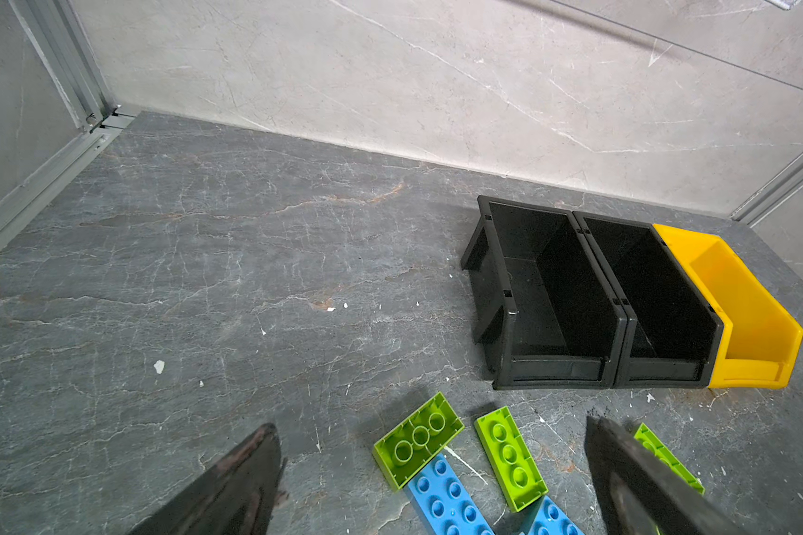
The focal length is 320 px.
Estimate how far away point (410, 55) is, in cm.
43.0
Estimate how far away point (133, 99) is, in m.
0.433
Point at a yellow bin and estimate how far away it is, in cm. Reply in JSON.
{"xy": [761, 332], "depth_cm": 37.7}
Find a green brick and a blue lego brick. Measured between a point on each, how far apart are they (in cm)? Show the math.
Green brick: pixel (514, 466), depth ≈ 25.1 cm
Blue lego brick: pixel (458, 527), depth ≈ 20.9 cm
Offset in the image plane ≈ 4.9 cm
Depth offset = 25.1 − 20.9 = 4.2 cm
Straight-line distance = √(offset in the image plane² + depth offset²) = √(4.9² + 4.2²) = 6.5 cm
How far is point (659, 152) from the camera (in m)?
0.584
